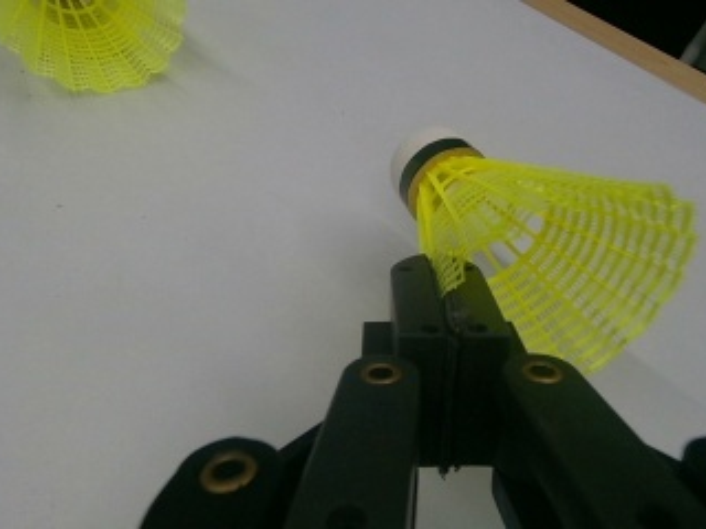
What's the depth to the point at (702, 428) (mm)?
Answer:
140 mm.
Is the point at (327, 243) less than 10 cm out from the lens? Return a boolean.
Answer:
False
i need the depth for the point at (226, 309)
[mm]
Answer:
143 mm.
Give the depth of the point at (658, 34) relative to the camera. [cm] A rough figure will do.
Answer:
127 cm.
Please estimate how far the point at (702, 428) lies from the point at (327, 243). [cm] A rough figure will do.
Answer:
13 cm.
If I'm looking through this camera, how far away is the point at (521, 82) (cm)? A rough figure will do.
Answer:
25 cm.
